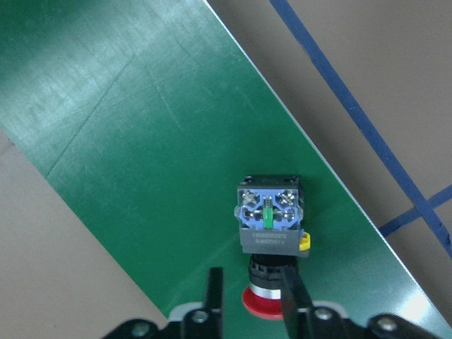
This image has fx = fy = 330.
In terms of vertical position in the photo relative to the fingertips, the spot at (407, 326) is further down.
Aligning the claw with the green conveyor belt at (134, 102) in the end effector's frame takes 6.8 centimetres left and 9.4 centimetres up.
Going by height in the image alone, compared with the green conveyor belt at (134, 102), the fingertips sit lower.
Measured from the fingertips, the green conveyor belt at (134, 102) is 12.6 centimetres away.
